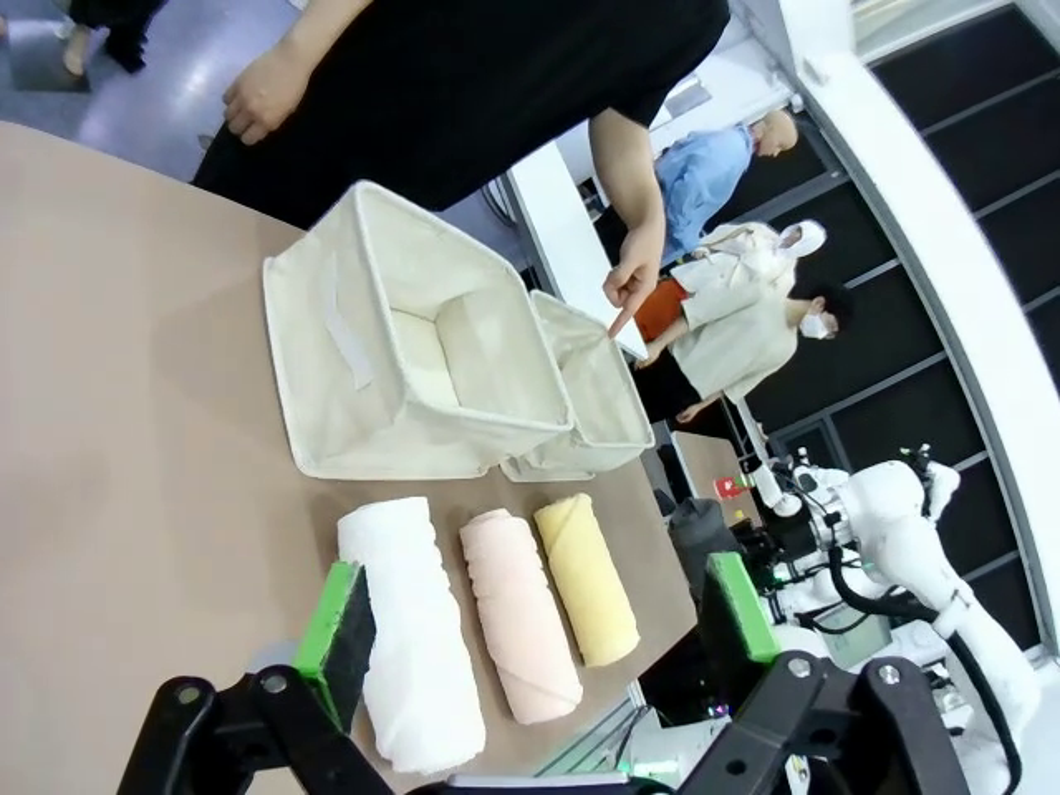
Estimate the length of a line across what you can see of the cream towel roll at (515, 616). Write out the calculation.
Actual span ~ 7.1 cm
Endpoints: (484, 627), (553, 604)
Apparent span = sqrt((553 - 484)**2 + (627 - 604)**2) = 73 px
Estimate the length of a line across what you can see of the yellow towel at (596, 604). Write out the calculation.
Actual span ~ 20.7 cm
Endpoints: (558, 503), (617, 660)
Apparent span = sqrt((617 - 558)**2 + (660 - 503)**2) = 168 px
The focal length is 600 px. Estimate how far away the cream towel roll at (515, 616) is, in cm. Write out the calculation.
Depth = focal length * actual span / apparent span = 600 * 7.1 / 73 = 58.4 cm
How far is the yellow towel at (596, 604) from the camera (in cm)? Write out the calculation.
Depth = focal length * actual span / apparent span = 600 * 20.7 / 168 = 73.9 cm
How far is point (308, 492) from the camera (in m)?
0.462
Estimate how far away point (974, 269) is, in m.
2.941
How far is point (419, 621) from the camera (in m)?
0.413
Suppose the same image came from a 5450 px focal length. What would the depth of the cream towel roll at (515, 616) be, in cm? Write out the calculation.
Depth = focal length * actual span / apparent span = 5450 * 7.1 / 73 = 530.1 cm
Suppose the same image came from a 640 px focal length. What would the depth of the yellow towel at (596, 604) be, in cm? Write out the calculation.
Depth = focal length * actual span / apparent span = 640 * 20.7 / 168 = 78.9 cm
